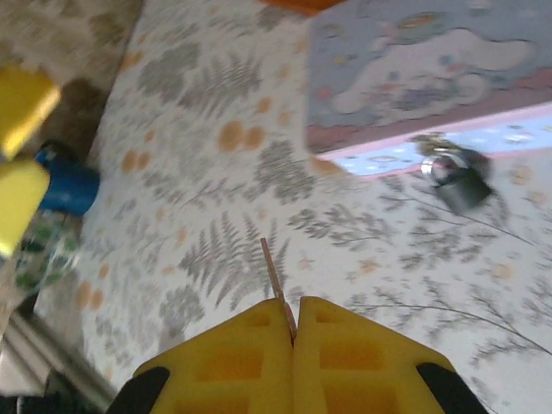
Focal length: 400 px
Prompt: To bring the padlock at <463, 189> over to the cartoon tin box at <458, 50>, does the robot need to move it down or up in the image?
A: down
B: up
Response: B

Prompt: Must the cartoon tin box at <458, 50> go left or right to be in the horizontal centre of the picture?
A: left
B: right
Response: A

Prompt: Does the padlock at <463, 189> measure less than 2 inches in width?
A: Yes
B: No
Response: A

